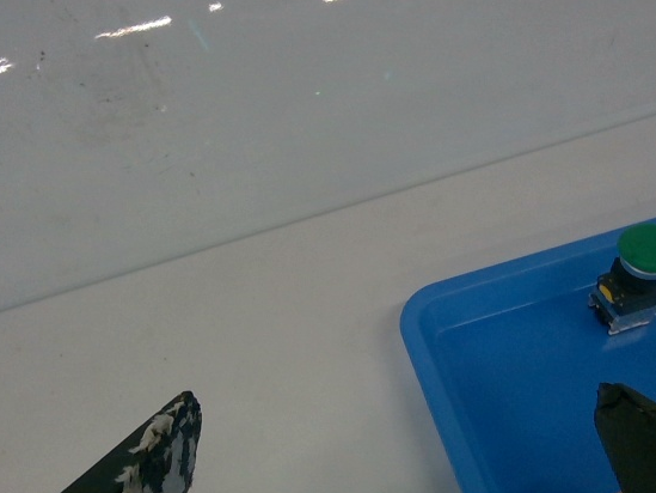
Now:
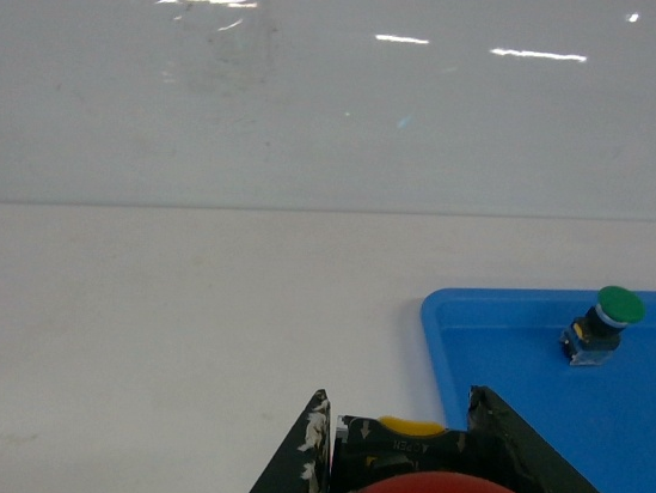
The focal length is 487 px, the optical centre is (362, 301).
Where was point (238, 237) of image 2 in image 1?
[193, 287]
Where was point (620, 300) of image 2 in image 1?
[650, 245]
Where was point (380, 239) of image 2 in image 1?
[351, 240]
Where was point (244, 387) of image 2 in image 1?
[217, 471]
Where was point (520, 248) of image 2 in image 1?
[521, 198]
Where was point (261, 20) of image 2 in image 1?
[126, 40]
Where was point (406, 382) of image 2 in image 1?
[405, 415]
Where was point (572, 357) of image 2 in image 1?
[610, 324]
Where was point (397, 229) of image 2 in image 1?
[368, 221]
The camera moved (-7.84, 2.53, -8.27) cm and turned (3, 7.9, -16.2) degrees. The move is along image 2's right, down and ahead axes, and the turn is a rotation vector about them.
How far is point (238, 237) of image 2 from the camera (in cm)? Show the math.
In image 1: (193, 287)
Lens distortion: small
Without the rotation = (193, 287) rotated by (-3, -7.9, 16.2) degrees = (123, 253)
Shift in x = 123 - 238 = -115 px
Pixels from centre = 123 - 362 = -239 px
Depth = (focal length · move right - pixels from centre · move ahead) / shift = (487 · (-7.84) - (-239) · (-8.27)) / (-115) = (-3818.08 - 1976.53) / (-115) = -5794.61 / (-115) = 50.4 cm
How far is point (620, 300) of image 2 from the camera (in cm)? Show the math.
In image 1: (650, 245)
Lens distortion: small
Without the rotation = (650, 245) rotated by (-3, -7.9, 16.2) degrees = (567, 341)
Shift in x = 567 - 620 = -53 px
Pixels from centre = 567 - 362 = 205 px
Depth = (focal length · move right - pixels from centre · move ahead) / shift = (487 · (-7.84) - 205 · (-8.27)) / (-53) = (-3818.08 - (-1695.35)) / (-53) = -2122.73 / (-53) = 40.1 cm
